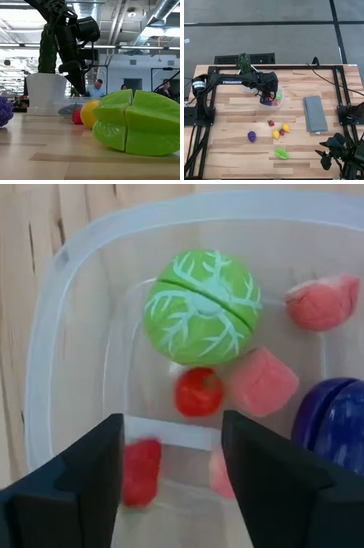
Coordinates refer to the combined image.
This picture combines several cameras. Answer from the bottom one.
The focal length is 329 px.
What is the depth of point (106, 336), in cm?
18.6
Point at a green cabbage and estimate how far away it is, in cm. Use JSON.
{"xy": [201, 308], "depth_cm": 12.9}
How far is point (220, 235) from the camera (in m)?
0.17
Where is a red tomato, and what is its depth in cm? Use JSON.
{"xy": [199, 390], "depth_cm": 15.5}
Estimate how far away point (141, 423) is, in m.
0.18
